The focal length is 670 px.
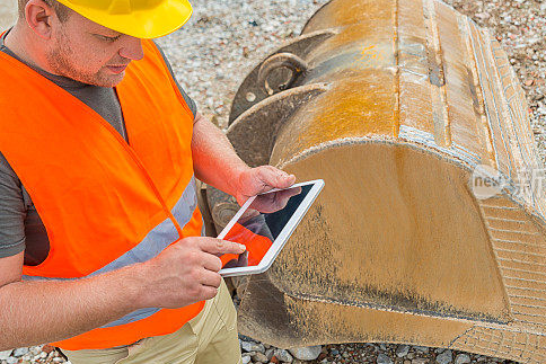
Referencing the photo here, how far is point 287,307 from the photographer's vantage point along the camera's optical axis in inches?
117

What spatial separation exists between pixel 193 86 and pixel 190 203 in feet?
12.0

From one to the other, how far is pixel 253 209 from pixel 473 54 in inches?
70.6

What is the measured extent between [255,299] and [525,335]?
1.14 meters

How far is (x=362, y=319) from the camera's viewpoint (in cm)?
288

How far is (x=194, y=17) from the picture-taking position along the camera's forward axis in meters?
6.58

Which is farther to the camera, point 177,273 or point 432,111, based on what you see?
point 432,111

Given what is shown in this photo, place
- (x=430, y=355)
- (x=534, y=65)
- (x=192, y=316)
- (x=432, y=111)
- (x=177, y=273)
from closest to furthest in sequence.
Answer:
(x=177, y=273) → (x=192, y=316) → (x=432, y=111) → (x=430, y=355) → (x=534, y=65)

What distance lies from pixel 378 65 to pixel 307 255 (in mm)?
857

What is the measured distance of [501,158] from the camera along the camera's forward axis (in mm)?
2552

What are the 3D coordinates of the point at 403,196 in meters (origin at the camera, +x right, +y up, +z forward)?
(0.48, -0.05, 2.47)

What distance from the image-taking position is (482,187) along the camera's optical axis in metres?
2.36

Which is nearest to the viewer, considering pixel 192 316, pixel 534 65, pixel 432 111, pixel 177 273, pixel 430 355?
pixel 177 273

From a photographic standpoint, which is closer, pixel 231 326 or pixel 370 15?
pixel 231 326

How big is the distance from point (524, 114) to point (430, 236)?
1274 millimetres

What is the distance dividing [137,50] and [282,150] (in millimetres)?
1115

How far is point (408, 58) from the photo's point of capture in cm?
292

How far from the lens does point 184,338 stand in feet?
6.77

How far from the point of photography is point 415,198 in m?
2.47

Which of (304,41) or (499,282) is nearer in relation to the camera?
(499,282)

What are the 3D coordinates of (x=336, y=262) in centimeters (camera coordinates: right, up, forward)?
(26, -33, 276)

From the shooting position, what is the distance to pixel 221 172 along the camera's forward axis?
2173 millimetres

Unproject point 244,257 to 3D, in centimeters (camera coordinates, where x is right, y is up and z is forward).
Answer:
(-8, -21, 191)
